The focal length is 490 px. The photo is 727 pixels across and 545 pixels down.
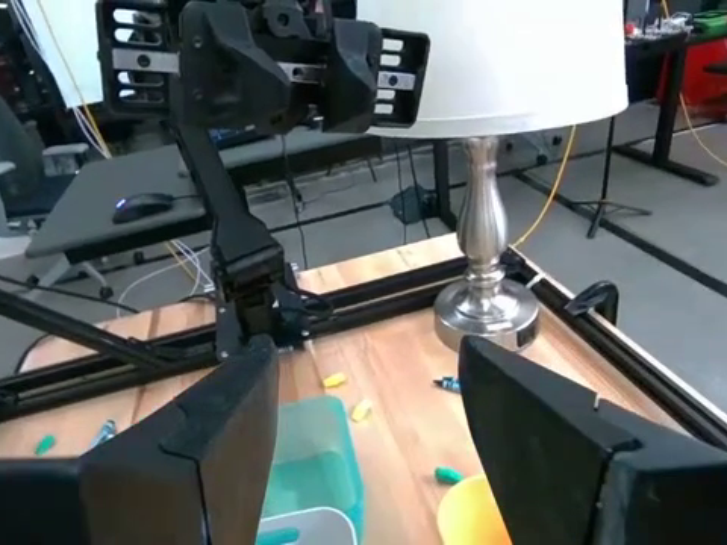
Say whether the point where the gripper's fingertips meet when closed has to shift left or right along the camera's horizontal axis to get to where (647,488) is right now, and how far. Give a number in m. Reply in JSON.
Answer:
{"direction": "right", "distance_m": 0.027}

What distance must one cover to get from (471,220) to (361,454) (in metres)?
0.28

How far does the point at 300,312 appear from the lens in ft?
2.16

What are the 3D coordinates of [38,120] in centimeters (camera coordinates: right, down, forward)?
(-207.0, -97.0, 296.6)

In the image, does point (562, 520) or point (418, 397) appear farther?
point (418, 397)

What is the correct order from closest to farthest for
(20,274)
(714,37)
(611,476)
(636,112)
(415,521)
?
(611,476) < (415,521) < (714,37) < (20,274) < (636,112)

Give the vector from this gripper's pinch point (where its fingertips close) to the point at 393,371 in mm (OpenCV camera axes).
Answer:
(31, 100, 479)

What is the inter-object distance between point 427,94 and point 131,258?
291.3cm

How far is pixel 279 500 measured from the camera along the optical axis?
455 millimetres

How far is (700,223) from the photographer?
2449 millimetres

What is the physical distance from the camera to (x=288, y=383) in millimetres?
592

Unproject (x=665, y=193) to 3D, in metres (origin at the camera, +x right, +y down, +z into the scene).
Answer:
(1.635, -0.432, 2.763)

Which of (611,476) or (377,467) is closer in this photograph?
(611,476)

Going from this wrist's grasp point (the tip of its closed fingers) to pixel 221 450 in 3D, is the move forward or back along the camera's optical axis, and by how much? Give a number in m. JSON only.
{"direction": "back", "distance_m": 0.046}

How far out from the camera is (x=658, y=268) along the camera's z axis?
85.15 inches

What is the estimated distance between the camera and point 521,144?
3563 mm

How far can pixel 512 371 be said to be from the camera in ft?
0.28

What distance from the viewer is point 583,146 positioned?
3.40 metres

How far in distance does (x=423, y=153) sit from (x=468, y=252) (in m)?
3.07

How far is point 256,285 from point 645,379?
44.3cm

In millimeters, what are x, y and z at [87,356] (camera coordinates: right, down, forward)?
(-387, 118, 658)

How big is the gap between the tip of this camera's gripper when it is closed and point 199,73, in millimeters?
190

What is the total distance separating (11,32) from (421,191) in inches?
105.47

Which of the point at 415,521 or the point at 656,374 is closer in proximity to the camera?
the point at 415,521

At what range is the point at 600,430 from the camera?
6.6 centimetres

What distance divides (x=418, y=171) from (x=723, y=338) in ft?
6.74

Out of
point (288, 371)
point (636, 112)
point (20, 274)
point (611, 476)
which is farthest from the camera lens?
point (636, 112)
